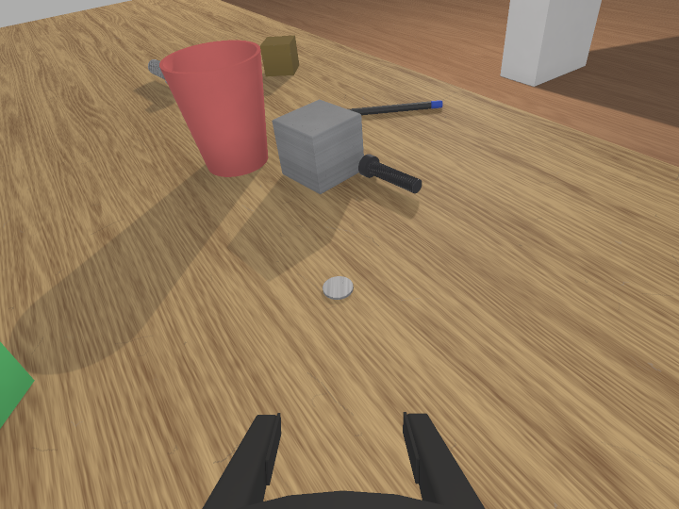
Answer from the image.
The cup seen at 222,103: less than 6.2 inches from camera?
No
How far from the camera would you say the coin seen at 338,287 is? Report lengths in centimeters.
Estimated at 29.0 centimeters.
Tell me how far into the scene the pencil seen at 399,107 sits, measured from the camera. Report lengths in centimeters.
48.0 centimeters, roughly.
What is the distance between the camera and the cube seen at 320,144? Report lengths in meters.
Depth: 0.352 meters.
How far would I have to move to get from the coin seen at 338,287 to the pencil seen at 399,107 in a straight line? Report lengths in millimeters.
approx 266 millimeters
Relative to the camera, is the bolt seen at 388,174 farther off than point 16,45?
No
